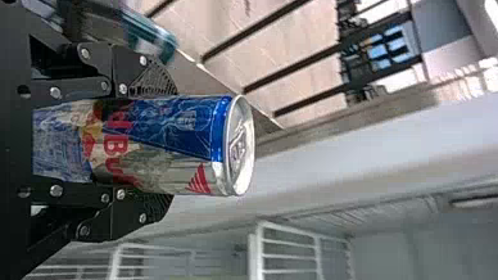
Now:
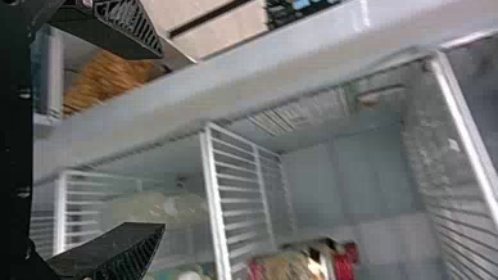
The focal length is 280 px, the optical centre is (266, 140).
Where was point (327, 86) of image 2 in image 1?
[412, 196]
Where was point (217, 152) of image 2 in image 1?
[271, 256]
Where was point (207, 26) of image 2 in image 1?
[279, 80]
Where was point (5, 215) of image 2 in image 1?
on the gripper
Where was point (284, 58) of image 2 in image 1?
[357, 171]
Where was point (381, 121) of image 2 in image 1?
[484, 218]
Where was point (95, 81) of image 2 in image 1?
hidden
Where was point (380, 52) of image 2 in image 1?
[496, 167]
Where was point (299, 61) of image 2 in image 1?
[377, 176]
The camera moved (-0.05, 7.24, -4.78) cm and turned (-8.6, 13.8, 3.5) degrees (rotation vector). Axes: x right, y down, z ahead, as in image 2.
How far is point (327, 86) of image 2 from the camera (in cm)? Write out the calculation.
Same point in image 1: (412, 196)
Lens distortion: small
With the camera's turn undone = (412, 196) rotated by (8.6, -13.8, -3.5) degrees = (334, 144)
Shift in y = 144 - 86 = 58 px
Pixels from centre = 144 - 140 = 4 px
Depth = (focal length · move down - pixels from centre · move ahead) / shift = (280 · 7.24 - 4 · (-4.78)) / 58 = (2027.2 - (-19.12)) / 58 = 2046.32 / 58 = 35.3 cm
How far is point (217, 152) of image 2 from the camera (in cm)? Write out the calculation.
Same point in image 1: (271, 256)
Lens distortion: small
With the camera's turn undone = (271, 256) rotated by (8.6, -13.8, -3.5) degrees = (210, 213)
Shift in y = 213 - 152 = 61 px
Pixels from centre = 213 - 140 = 73 px
Depth = (focal length · move down - pixels from centre · move ahead) / shift = (280 · 7.24 - 73 · (-4.78)) / 61 = (2027.2 - (-348.94)) / 61 = 2376.14 / 61 = 39.0 cm
